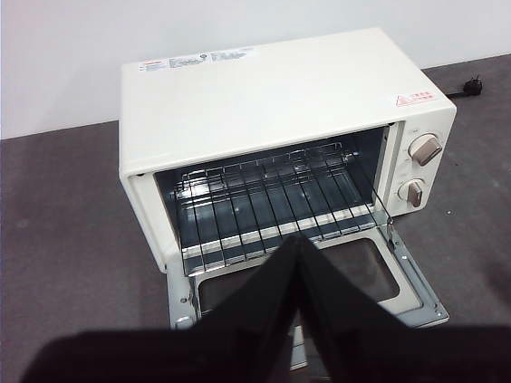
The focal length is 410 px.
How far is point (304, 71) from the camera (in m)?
0.507
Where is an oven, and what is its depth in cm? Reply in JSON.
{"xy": [252, 147], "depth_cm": 40.4}
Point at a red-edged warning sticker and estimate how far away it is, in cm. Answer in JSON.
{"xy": [421, 97], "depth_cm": 46.1}
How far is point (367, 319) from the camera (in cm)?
8.0
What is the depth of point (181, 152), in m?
0.397
